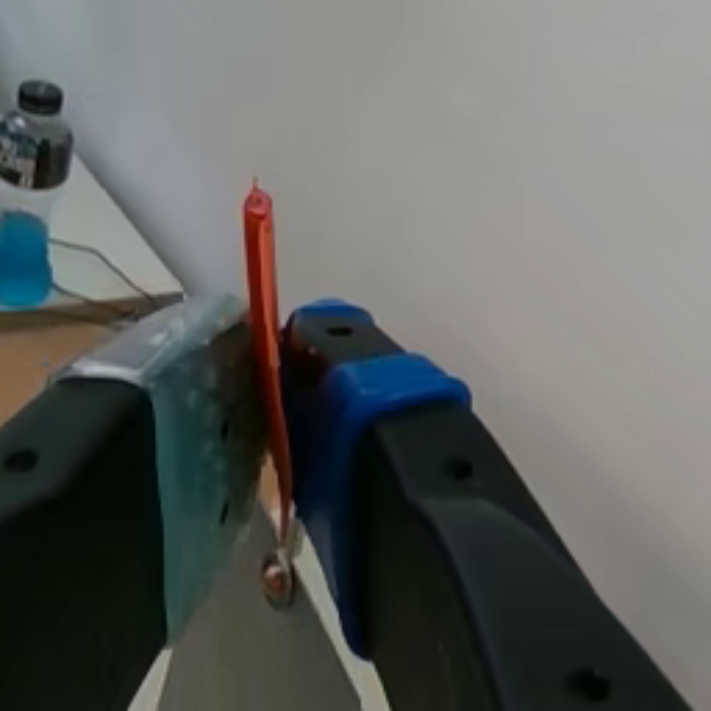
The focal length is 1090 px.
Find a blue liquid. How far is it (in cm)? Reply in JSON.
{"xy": [18, 265], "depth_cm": 106.1}
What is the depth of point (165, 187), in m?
1.217
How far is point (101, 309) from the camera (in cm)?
110.1
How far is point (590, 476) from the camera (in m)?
0.791
